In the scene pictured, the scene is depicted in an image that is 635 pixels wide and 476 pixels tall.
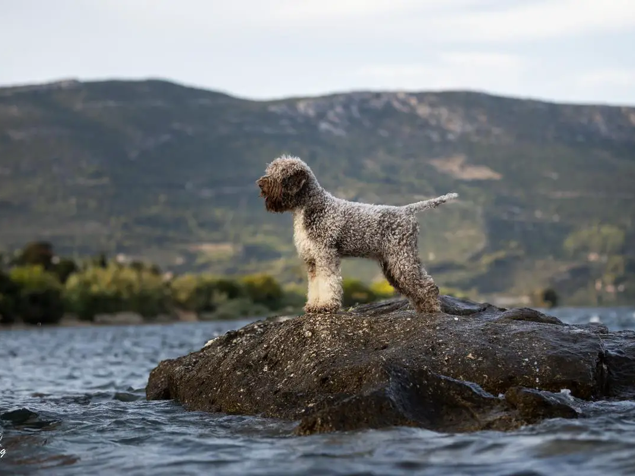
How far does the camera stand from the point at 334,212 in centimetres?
1382

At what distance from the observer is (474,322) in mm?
14020

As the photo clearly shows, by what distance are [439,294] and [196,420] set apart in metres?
4.85

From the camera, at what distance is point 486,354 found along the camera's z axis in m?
13.1

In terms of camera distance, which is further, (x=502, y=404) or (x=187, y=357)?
(x=187, y=357)

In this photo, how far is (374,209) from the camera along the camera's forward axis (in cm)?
1384

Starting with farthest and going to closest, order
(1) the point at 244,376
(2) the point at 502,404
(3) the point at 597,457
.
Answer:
(1) the point at 244,376, (2) the point at 502,404, (3) the point at 597,457

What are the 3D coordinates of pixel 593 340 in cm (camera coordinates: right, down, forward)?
(426, 158, 1344)

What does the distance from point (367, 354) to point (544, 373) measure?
262 cm

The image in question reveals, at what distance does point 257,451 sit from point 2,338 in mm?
74045

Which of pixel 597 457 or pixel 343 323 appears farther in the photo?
pixel 343 323

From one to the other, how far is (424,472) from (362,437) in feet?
4.80

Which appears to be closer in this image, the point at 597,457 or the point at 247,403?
the point at 597,457

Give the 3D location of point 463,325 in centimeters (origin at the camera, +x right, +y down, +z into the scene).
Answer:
(232, 139, 1381)

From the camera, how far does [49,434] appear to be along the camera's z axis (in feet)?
42.0

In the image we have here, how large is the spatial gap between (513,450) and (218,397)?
583cm

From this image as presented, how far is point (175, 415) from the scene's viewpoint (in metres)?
14.2

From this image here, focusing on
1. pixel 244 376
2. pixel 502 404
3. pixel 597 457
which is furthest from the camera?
pixel 244 376

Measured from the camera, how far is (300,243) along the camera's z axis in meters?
13.9

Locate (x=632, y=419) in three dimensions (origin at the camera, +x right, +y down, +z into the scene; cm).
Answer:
(432, 250, 1194)

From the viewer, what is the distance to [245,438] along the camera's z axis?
464 inches

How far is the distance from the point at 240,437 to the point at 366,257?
3.71 m

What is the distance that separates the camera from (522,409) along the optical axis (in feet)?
38.1
